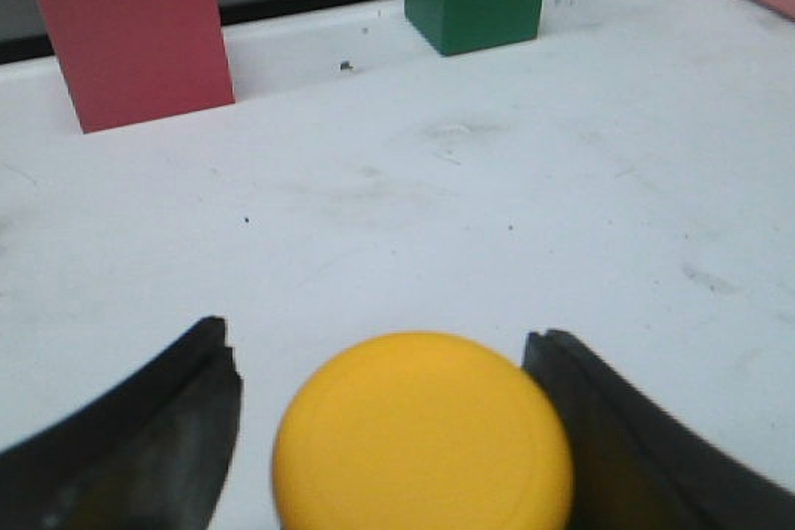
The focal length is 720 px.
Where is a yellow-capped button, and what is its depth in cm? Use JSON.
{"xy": [424, 455], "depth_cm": 9.0}
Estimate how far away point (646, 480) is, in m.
0.08
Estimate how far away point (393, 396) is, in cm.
9.7
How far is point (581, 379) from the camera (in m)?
0.10
